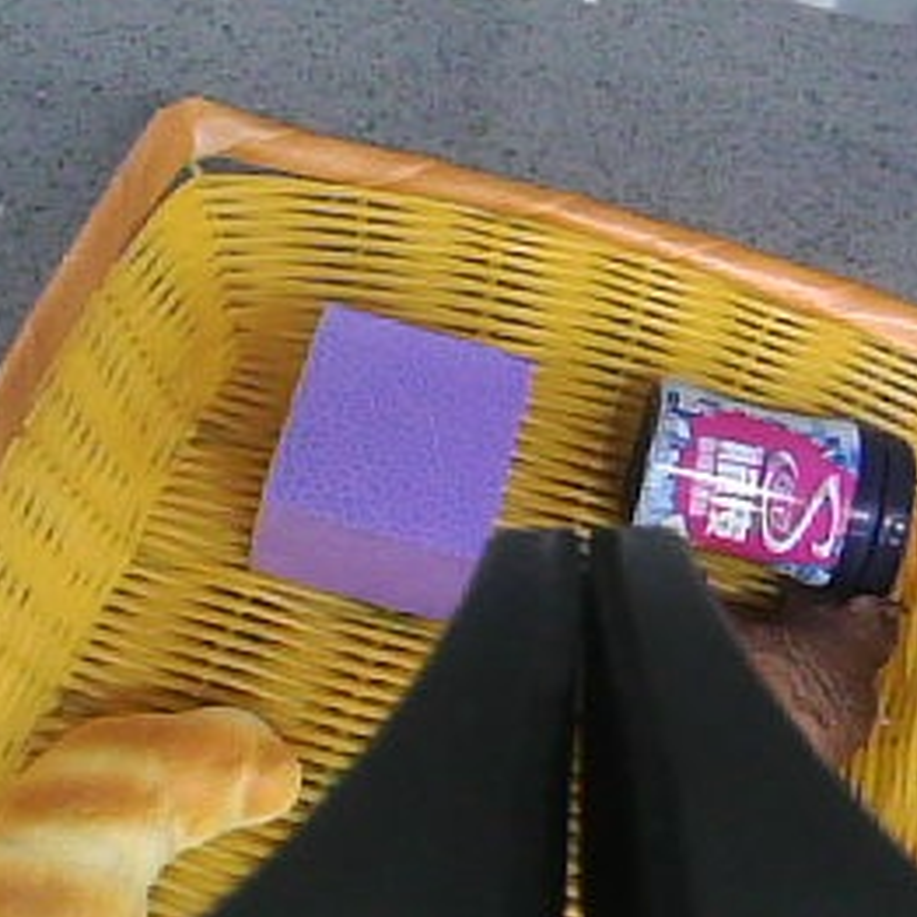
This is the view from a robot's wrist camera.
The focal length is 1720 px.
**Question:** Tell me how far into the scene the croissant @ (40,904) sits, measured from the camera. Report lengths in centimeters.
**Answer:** 39.5

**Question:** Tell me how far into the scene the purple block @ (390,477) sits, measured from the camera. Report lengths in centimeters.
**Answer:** 44.8

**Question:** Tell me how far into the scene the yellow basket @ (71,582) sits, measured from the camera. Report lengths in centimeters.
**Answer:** 46.0

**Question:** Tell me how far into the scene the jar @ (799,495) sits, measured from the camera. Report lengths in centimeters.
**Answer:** 48.6

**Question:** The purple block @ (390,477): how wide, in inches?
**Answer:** 2.3

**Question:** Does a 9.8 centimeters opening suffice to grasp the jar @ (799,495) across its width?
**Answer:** Yes

